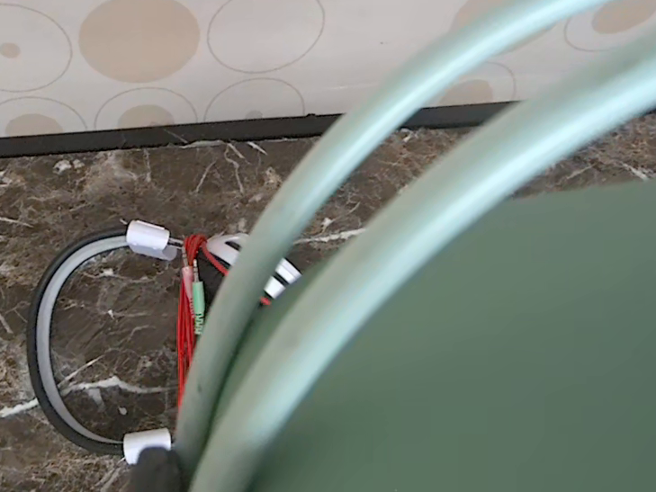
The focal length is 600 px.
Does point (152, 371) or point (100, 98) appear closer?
point (152, 371)

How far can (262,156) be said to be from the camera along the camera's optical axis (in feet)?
1.88

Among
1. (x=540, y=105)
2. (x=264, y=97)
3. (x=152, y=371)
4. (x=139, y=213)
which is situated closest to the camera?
(x=540, y=105)

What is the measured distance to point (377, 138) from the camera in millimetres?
81

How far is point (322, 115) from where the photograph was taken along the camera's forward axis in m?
0.62

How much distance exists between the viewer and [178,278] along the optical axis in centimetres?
51.5

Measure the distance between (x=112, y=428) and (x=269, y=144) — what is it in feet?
0.90

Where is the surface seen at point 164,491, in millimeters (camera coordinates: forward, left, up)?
(77, 21, -28)

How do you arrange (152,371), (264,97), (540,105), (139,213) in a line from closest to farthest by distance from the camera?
(540,105)
(152,371)
(139,213)
(264,97)

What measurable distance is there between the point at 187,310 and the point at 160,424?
0.09 m

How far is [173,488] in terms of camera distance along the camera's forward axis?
0.256 feet

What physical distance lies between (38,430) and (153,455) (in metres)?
0.43

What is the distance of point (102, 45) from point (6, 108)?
4.83 inches

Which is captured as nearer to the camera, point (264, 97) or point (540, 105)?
point (540, 105)

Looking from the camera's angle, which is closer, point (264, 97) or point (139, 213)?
point (139, 213)

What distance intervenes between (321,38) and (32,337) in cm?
33.9

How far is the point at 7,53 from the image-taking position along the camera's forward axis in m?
0.45

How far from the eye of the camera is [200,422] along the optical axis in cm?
8.2

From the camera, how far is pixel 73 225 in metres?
0.51

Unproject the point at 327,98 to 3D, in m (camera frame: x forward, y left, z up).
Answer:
(0.620, 0.004, 0.142)

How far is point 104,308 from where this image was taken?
0.49m

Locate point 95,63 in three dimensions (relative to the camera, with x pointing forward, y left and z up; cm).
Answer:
(49.2, 20.5, 14.9)

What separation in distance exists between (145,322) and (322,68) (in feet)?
0.90
